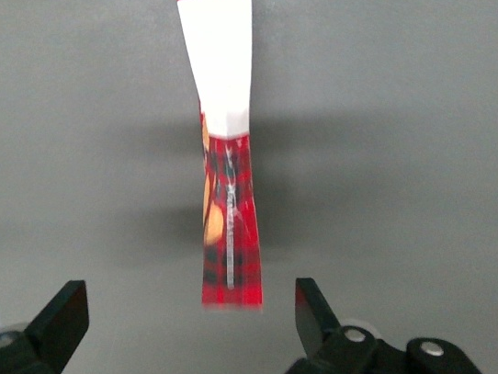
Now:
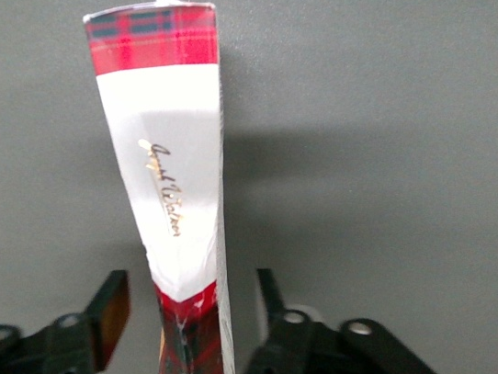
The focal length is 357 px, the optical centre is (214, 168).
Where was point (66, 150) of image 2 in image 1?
[130, 75]
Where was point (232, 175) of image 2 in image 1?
[254, 92]
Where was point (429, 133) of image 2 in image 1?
[404, 57]
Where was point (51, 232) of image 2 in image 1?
[119, 139]
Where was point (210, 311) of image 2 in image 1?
[245, 154]
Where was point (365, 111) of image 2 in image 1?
[355, 41]
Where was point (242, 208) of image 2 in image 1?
[261, 118]
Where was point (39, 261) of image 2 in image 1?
[110, 162]
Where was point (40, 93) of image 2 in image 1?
[111, 31]
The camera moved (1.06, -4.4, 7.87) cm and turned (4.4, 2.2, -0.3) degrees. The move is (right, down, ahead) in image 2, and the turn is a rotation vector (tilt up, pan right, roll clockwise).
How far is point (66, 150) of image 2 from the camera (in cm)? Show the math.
Same point in image 1: (130, 75)
Lens distortion: small
With the camera's turn undone = (130, 75) rotated by (-4.4, -2.2, 0.3) degrees = (117, 103)
Disparity in x = 117 − 66 = 51 px
Pixels from centre = 117 − 214 = -97 px
Depth = (focal length × move right − pixels from centre × move ahead) / disparity = (357 × 1.06 − (-97) × 7.87) / 51 = (378.42 − (-763.39)) / 51 = 1141.81 / 51 = 22.4 cm
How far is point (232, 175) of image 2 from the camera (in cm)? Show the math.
Same point in image 1: (254, 92)
Lens distortion: small
With the camera's turn undone = (254, 92) rotated by (-4.4, -2.2, 0.3) degrees = (240, 121)
Disparity in y = 121 − 175 = -54 px
Pixels from centre = 121 − 168 = -47 px
Depth = (focal length × move down − pixels from centre × move ahead) / disparity = (357 × (-4.4) − (-47) × 7.87) / (-54) = (-1570.8 − (-369.89)) / (-54) = -1200.91 / (-54) = 22.2 cm
